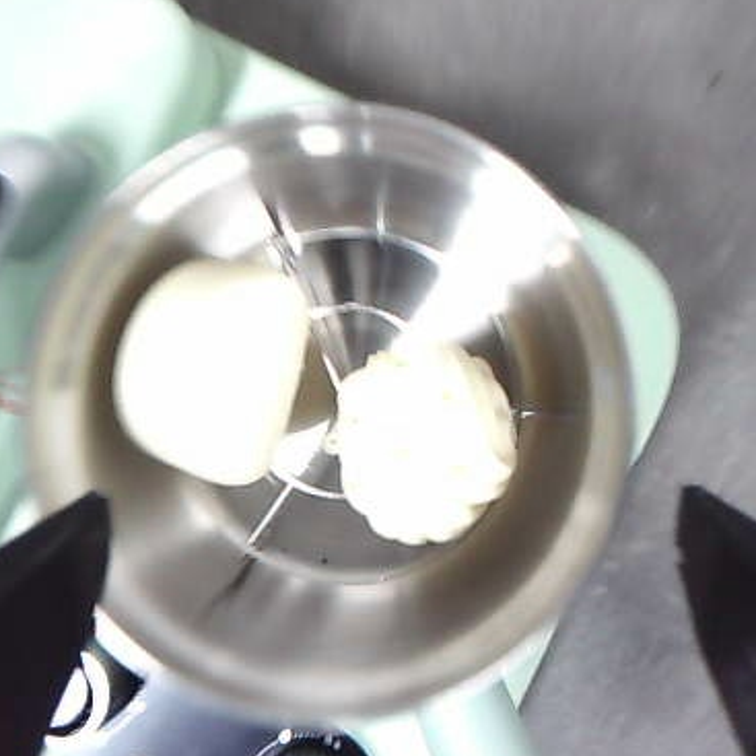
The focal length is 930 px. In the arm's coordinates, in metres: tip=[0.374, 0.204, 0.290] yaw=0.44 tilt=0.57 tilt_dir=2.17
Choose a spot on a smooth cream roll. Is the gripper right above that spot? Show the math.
Smooth cream roll: at (211, 371)
Spot straight below the gripper: (438, 498)
Error right in the image ≈ -0.063 m
Error up in the image ≈ 0.033 m
Image right, in the arm's axes = (cos(yaw), sin(yaw)) = (cos(0.44), sin(0.44)) = (0.905, 0.426)
Image up, in the arm's axes = (-sin(yaw), cos(yaw)) = (-0.426, 0.905)
Move = error right × image right + error up × image up = -0.063 × (0.905, 0.426) + 0.033 × (-0.426, 0.905) = (-0.071, 0.003) m
New position = tip + move = (0.374, 0.204) + (-0.071, 0.003) = (0.303, 0.207) m
Length of the move = √((-0.071)² + 0.003²) = 0.071 m
Lined up (within 0.02 m)? 0.071 ≥ 0.02, so no
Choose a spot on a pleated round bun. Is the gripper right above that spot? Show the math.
Pleated round bun: at (427, 443)
Spot straight below the gripper: (438, 498)
Error right in the image ≈ -0.003 m
Error up in the image ≈ 0.015 m
Image right, in the arm's axes = (cos(yaw), sin(yaw)) = (cos(0.44), sin(0.44)) = (0.905, 0.426)
Image up, in the arm's axes = (-sin(yaw), cos(yaw)) = (-0.426, 0.905)
Move = error right × image right + error up × image up = -0.003 × (0.905, 0.426) + 0.015 × (-0.426, 0.905) = (-0.009, 0.012) m
New position = tip + move = (0.374, 0.204) + (-0.009, 0.012) = (0.365, 0.216) m
Length of the move = √((-0.009)² + 0.012²) = 0.015 m
Lined up (within 0.02 m)? 0.015 < 0.02, so yes
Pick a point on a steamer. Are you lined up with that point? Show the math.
Steamer: at (336, 415)
Spot straight below the gripper: (438, 498)
Error right in the image ≈ -0.032 m
Error up in the image ≈ 0.024 m
Image right, in the arm's axes = (cos(yaw), sin(yaw)) = (cos(0.44), sin(0.44)) = (0.905, 0.426)
Image up, in the arm's axes = (-sin(yaw), cos(yaw)) = (-0.426, 0.905)
Move = error right × image right + error up × image up = -0.032 × (0.905, 0.426) + 0.024 × (-0.426, 0.905) = (-0.039, 0.008) m
New position = tip + move = (0.374, 0.204) + (-0.039, 0.008) = (0.335, 0.212) m
Length of the move = √((-0.039)² + 0.008²) = 0.040 m
Lined up (within 0.02 m)? 0.040 ≥ 0.02, so no
